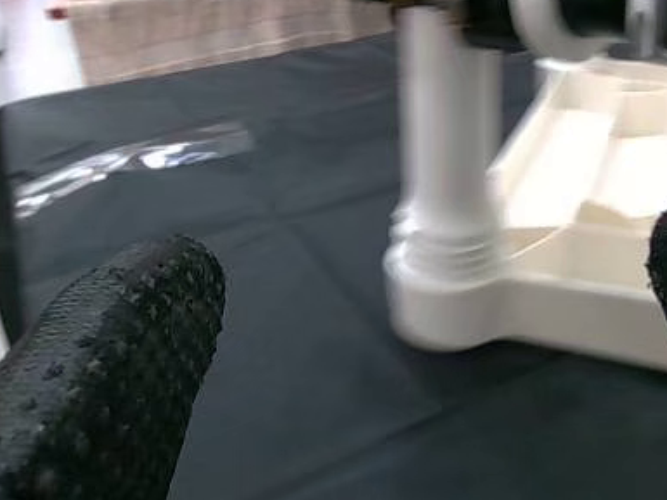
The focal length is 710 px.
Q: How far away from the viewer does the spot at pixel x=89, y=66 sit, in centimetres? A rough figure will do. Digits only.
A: 111
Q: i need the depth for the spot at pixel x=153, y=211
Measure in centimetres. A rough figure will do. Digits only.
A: 44
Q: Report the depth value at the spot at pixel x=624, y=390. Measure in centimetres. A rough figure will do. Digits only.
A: 28
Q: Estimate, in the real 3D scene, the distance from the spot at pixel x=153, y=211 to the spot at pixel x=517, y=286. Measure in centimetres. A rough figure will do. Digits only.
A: 24
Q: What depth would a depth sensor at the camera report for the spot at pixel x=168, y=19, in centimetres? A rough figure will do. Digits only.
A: 112
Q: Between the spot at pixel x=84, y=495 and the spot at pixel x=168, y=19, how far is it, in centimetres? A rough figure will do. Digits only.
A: 115
